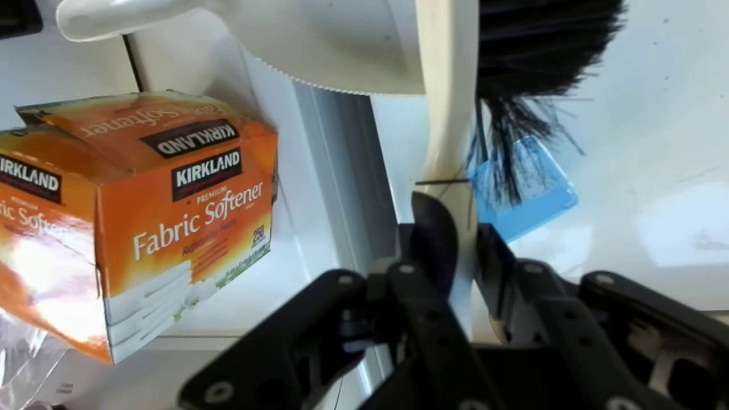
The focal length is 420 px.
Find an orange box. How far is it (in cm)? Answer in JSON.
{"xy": [138, 169], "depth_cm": 24.1}
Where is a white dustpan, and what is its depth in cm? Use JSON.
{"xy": [338, 43], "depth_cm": 32.5}
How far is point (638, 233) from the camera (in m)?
0.329
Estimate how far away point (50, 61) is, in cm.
41.1
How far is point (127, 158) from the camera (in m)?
0.245
